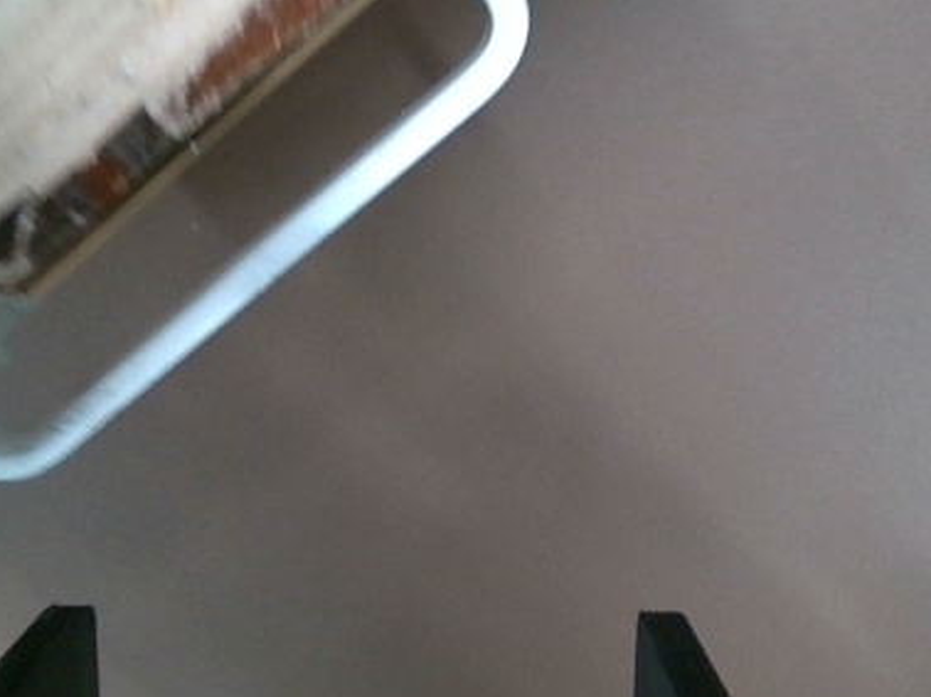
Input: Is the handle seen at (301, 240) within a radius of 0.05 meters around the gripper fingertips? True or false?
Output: false
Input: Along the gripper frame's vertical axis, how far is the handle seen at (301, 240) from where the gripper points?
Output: up by 0.068 meters
